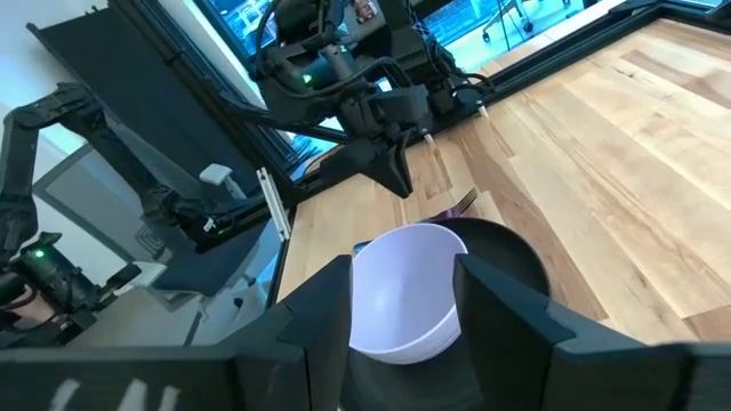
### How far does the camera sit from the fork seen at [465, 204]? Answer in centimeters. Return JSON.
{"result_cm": 51}

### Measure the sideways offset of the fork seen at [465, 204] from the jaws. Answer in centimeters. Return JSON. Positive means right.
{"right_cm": 12}

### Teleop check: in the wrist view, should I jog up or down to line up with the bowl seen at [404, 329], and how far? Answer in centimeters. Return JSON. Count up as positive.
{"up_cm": -20}

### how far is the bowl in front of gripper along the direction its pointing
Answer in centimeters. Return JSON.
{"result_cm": 22}

